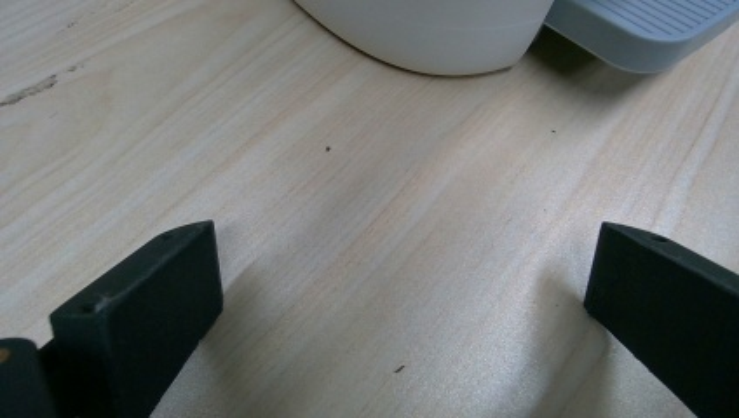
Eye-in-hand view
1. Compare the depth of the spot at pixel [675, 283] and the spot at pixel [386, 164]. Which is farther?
The spot at pixel [386, 164]
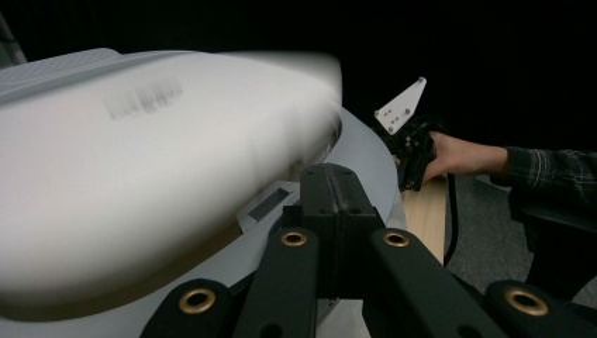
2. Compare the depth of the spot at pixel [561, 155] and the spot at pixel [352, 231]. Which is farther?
The spot at pixel [561, 155]
